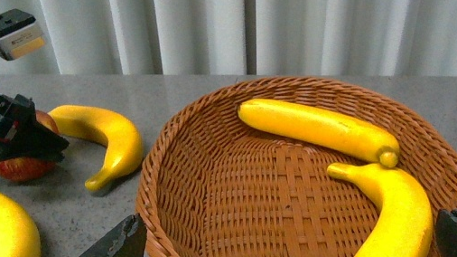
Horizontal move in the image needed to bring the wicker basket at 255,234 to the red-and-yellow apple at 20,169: left.
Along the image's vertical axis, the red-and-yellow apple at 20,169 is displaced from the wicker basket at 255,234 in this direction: up.
